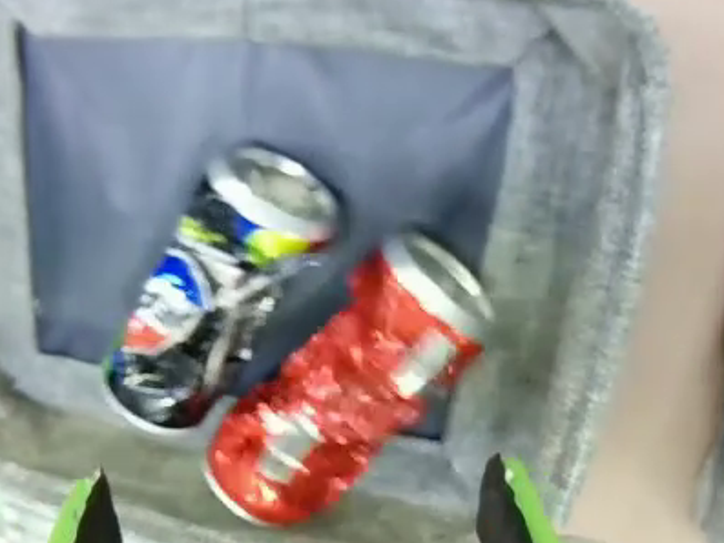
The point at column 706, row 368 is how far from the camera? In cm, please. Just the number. 25.1
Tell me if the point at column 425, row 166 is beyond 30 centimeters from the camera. Nope.
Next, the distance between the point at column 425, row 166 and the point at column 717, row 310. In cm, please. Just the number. 13.2
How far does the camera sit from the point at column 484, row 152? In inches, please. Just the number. 9.4
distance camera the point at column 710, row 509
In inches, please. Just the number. 9.8
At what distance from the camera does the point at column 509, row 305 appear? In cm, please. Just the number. 24.8
